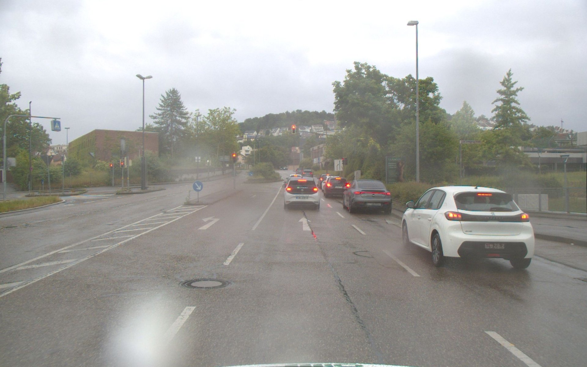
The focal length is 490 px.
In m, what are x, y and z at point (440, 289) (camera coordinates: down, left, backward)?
(1.51, -2.07, -7.20)

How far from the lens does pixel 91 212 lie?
22.2 meters

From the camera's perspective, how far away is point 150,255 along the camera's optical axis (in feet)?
32.6

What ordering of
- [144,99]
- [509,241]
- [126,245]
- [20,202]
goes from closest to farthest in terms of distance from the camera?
[509,241]
[126,245]
[20,202]
[144,99]

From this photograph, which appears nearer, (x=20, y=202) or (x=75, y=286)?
(x=75, y=286)

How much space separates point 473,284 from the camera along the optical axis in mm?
7642

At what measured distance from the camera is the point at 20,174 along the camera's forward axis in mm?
64459

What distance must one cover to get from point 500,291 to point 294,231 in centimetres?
808

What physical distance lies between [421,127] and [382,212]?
11.8 m

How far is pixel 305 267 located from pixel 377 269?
4.16ft

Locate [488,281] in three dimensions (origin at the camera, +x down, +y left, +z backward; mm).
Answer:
(1603, -3163, -8203)

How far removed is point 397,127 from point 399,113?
125 inches

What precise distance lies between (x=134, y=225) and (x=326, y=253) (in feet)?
26.9

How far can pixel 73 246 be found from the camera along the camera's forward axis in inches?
440

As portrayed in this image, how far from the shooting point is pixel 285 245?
458 inches

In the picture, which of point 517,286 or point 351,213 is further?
point 351,213

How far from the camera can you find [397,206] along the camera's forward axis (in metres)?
26.3

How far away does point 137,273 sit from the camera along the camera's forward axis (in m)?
8.09

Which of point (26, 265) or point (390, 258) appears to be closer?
point (26, 265)

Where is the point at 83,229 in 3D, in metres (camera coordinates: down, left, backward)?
(1.42, 6.50, -14.91)

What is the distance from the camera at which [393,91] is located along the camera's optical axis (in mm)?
43638

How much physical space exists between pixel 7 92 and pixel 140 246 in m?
17.0

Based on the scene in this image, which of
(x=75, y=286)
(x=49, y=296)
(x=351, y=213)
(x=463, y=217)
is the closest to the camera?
(x=49, y=296)
